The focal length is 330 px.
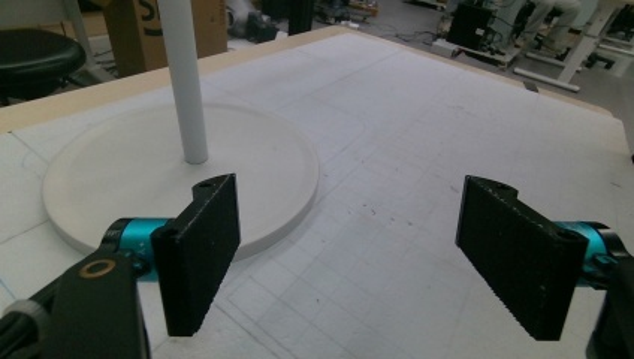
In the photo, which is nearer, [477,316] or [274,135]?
[477,316]

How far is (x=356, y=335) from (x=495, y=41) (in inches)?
121.04

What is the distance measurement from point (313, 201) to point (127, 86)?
28.9 centimetres

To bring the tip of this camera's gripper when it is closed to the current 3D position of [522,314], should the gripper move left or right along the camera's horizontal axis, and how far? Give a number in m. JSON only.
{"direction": "right", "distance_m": 0.039}

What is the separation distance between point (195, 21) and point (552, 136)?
1.673m

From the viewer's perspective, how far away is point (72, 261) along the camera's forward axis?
0.199 m

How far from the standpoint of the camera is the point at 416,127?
1.298 ft

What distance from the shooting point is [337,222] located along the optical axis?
254 millimetres

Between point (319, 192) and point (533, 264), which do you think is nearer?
point (533, 264)

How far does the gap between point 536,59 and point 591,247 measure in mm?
3913

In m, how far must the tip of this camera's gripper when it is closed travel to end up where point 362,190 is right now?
0.178

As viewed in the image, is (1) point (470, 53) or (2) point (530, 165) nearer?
(2) point (530, 165)

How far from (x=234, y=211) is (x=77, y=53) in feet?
3.752

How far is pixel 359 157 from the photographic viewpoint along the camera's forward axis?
329mm

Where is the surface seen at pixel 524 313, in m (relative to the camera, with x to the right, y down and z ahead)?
(0.049, 0.032, 0.076)

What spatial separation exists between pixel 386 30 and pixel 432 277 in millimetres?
3137

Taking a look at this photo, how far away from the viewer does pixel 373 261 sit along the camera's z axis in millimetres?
230

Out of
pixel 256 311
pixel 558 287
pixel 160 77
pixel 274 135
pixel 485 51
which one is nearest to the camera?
pixel 558 287

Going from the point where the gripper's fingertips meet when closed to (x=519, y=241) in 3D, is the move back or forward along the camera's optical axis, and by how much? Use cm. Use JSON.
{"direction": "back", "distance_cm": 3.6}

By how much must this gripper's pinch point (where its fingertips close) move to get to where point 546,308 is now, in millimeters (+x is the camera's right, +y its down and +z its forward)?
(40, 21, -44)

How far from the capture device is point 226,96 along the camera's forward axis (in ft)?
1.299

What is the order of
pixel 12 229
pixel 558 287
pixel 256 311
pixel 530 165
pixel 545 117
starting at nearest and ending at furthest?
pixel 558 287, pixel 256 311, pixel 12 229, pixel 530 165, pixel 545 117

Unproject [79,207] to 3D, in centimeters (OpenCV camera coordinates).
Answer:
(-16.2, 1.9, 22.0)

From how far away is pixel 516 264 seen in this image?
3.11 inches

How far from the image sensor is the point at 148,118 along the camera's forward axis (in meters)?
0.316

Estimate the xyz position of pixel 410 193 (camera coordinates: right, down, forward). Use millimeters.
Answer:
(84, 13, 294)

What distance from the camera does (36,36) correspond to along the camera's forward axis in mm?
965
